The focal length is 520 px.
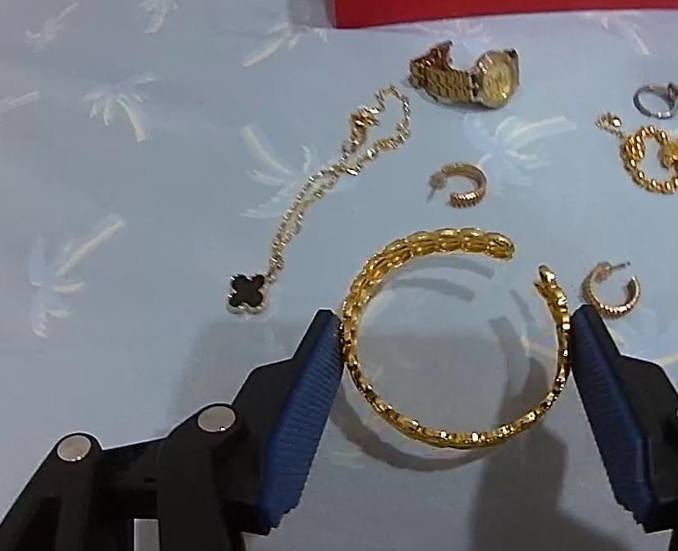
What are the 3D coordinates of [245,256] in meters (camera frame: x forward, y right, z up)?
(0.165, -0.030, 0.005)

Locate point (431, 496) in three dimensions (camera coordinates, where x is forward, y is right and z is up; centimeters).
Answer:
(12.1, 2.0, -5.7)

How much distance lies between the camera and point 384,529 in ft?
0.388

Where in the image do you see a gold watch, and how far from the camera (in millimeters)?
(469, 75), 179 millimeters

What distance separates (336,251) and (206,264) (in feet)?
0.142

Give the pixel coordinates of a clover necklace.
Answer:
[319, 184]

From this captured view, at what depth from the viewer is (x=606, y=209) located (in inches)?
6.25

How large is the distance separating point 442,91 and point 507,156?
1.52 inches

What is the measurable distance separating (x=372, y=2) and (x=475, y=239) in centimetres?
14.3

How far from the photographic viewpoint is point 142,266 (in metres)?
0.167

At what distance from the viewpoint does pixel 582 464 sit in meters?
0.118

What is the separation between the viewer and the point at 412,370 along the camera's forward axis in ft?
0.457

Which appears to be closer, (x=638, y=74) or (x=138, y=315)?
(x=138, y=315)

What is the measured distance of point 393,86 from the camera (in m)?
0.202

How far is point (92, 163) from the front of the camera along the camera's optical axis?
0.197 meters

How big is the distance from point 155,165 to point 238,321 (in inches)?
3.13

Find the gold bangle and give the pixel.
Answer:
(438, 438)

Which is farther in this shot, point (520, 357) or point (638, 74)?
point (638, 74)

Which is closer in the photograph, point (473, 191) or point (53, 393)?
point (53, 393)

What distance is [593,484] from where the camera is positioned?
11.5 centimetres
